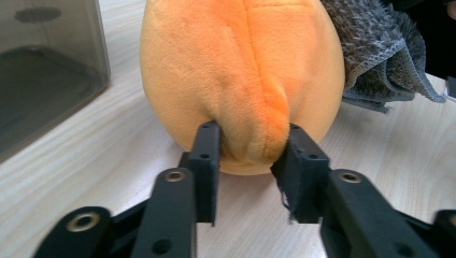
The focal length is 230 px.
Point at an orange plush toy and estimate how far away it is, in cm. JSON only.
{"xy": [242, 58], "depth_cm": 8.7}
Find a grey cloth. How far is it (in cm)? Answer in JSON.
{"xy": [382, 42], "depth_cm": 13.3}
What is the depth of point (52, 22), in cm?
14.1
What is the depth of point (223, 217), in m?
0.14
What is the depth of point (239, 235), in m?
0.14
